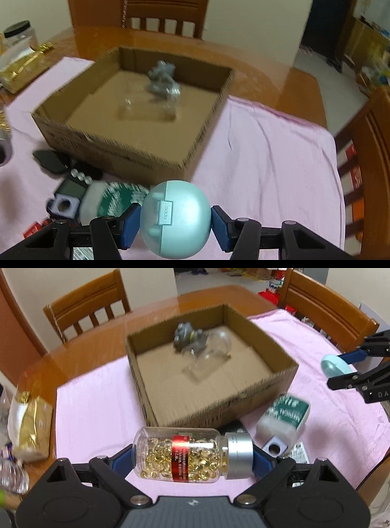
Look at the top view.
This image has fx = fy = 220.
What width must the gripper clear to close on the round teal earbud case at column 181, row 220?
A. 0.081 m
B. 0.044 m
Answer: B
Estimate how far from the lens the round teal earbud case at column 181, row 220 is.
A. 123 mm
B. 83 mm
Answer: A
